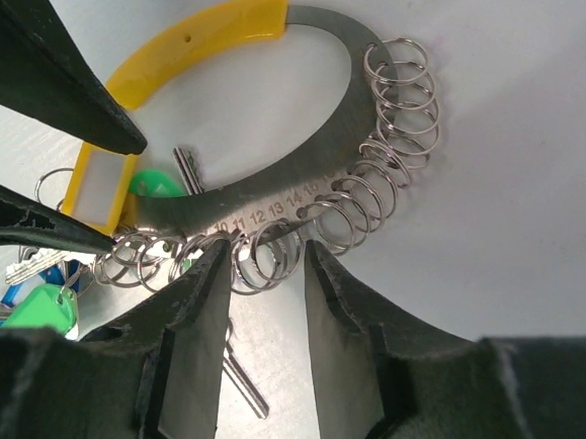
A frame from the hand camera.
Please find the distance between the bare key blade at x=244, y=379 and the gripper's fingertips. A rough figure will do. Tell me briefly.
It measures 6 cm.
